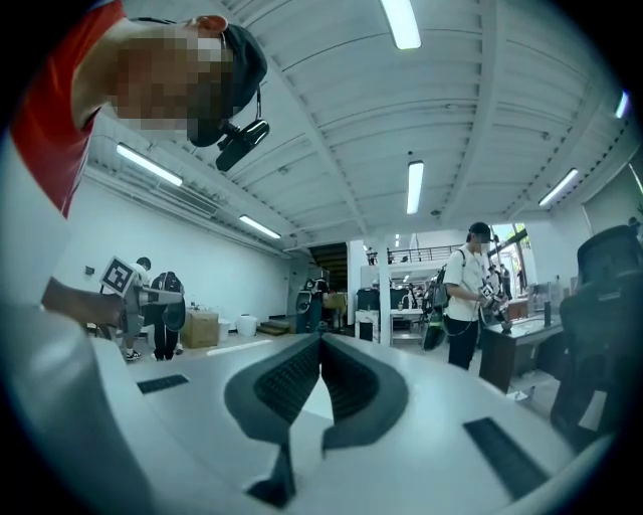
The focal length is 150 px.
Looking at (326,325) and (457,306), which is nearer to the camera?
(457,306)

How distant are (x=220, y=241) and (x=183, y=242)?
3.218 feet

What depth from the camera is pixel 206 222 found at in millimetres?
2871

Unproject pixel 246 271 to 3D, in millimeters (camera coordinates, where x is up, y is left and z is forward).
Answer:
(-359, 2317, 4264)

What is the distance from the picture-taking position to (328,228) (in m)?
4.18

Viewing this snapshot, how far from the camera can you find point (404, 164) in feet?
6.14

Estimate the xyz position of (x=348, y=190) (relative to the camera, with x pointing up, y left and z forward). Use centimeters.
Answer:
(114.0, -40.6, 237.4)

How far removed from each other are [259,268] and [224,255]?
1.29 meters

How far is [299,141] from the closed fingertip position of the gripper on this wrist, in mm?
2197

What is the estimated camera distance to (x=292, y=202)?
2.97 metres

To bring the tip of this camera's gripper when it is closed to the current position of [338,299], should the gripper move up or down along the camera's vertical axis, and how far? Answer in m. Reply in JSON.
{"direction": "down", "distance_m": 1.000}

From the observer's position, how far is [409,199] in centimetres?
215.2

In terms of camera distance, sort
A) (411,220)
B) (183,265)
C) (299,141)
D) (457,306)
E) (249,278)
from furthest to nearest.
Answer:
(249,278)
(411,220)
(183,265)
(299,141)
(457,306)

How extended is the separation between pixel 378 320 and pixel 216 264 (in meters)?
4.16

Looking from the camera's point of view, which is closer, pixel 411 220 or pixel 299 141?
pixel 299 141

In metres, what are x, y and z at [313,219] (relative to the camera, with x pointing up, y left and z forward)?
(0.970, 0.239, 3.654)

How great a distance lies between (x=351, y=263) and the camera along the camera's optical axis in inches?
167.12

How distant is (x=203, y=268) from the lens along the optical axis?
308.6cm

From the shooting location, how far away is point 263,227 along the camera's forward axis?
128.85 inches

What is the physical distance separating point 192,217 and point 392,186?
401.3 cm

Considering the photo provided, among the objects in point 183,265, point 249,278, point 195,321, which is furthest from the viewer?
point 249,278

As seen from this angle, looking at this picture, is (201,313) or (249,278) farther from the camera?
(249,278)

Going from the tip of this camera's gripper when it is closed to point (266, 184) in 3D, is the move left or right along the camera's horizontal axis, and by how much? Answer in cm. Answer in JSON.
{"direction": "left", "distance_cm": 99.3}

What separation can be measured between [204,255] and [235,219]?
119.7cm

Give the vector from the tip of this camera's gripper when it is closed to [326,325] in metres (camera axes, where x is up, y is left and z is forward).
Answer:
(-1.722, -0.070, 3.761)

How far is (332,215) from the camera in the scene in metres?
3.46

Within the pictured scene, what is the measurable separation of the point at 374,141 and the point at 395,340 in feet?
12.45
